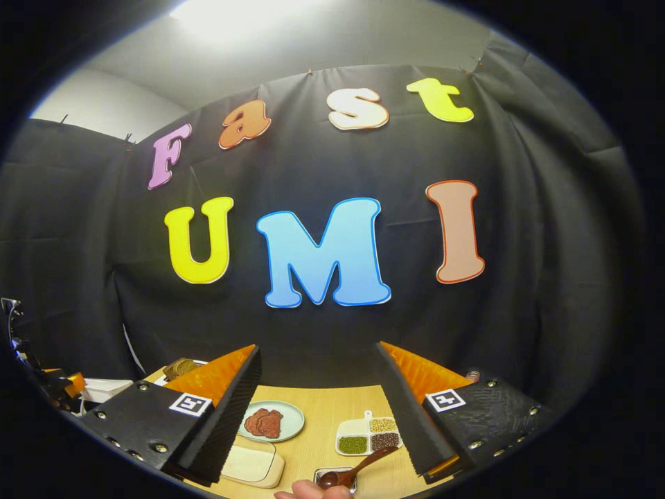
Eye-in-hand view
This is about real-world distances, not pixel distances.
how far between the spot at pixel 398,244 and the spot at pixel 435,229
around 0.107 m
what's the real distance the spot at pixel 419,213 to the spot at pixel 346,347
around 0.440 m
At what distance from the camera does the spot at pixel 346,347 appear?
around 0.551 m
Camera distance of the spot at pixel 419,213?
around 0.527 m
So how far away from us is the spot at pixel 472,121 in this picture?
around 0.504 m
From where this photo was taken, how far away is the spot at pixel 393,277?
around 0.532 m
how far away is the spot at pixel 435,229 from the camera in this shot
around 0.519 m
